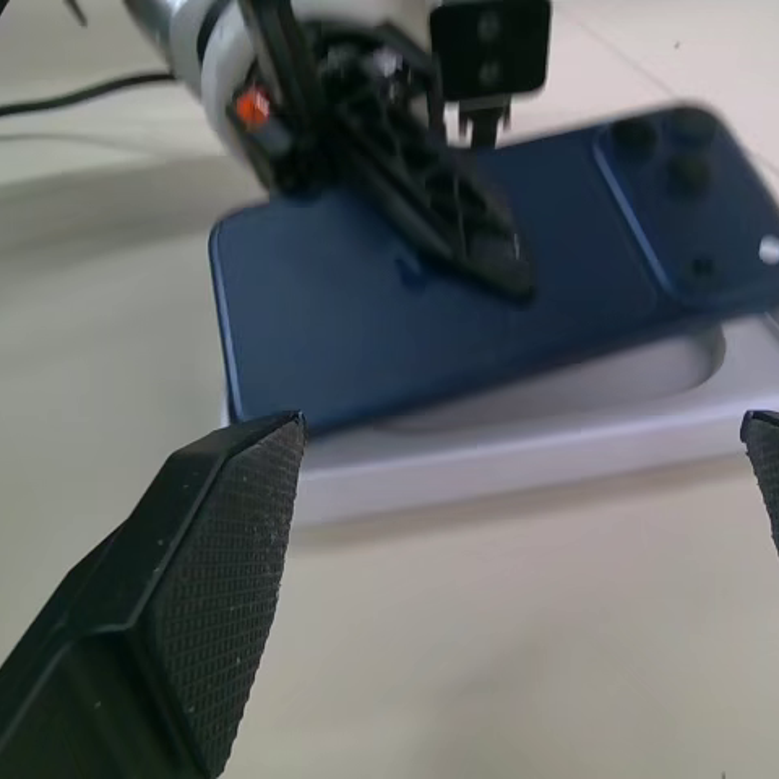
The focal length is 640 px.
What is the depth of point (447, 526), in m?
0.163
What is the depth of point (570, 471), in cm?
17.6
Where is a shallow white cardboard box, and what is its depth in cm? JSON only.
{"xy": [659, 393], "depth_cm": 19.6}
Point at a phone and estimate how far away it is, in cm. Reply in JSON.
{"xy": [656, 234], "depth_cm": 17.7}
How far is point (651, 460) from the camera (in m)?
0.180
